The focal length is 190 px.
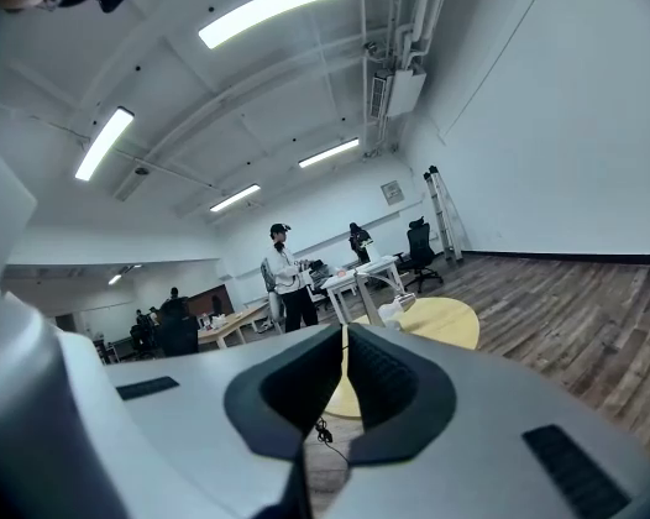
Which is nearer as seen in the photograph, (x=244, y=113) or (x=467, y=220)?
(x=244, y=113)

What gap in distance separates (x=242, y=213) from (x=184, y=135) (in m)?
3.047

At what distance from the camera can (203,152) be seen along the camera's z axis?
2.737 m

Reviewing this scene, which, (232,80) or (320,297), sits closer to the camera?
(232,80)

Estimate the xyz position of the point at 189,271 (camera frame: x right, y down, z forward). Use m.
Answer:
(-4.523, 0.505, 5.620)

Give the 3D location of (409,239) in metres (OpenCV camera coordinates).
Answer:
(1.565, -0.353, 3.221)

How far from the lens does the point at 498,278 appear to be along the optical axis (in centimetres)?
177.4

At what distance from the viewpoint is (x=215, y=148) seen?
2778mm

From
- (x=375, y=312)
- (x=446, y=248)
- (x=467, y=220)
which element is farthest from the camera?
(x=446, y=248)

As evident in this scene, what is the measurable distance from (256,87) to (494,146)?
130.01 inches

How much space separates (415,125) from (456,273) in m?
3.001

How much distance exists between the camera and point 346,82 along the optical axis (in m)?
2.177

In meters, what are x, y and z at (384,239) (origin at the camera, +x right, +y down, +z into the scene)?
(1.515, -0.498, 4.531)

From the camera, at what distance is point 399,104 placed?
87.36 inches

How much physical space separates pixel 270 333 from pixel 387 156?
5.187 meters

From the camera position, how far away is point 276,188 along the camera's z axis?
4750 millimetres

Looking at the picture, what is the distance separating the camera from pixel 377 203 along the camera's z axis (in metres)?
4.463

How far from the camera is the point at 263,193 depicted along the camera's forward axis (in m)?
4.764

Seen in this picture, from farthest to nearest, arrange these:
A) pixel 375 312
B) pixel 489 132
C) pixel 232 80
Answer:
pixel 232 80 → pixel 489 132 → pixel 375 312

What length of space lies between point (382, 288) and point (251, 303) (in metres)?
3.169

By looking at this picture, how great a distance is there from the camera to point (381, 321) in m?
0.610

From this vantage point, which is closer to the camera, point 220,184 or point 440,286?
point 440,286

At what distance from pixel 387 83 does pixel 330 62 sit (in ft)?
2.787
